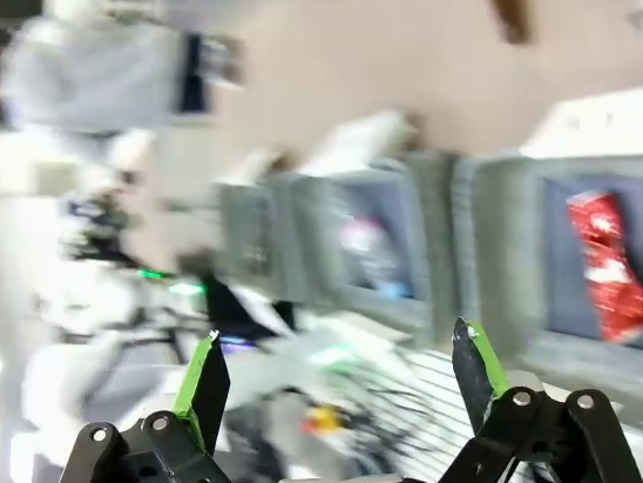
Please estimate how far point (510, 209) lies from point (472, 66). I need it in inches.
around 6.5 in
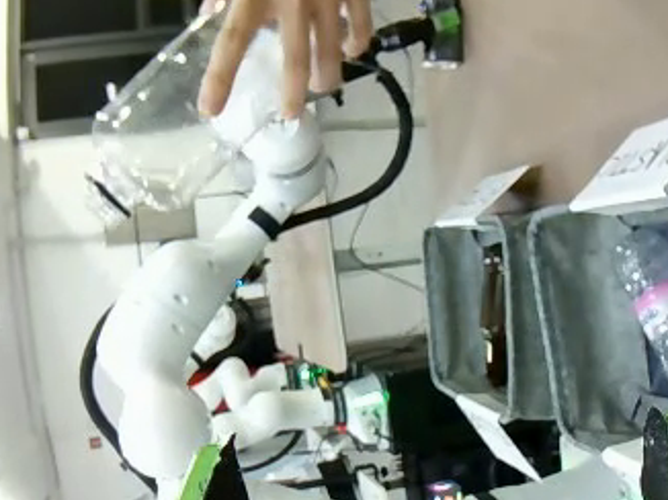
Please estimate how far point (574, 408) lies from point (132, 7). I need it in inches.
around 187.1 in
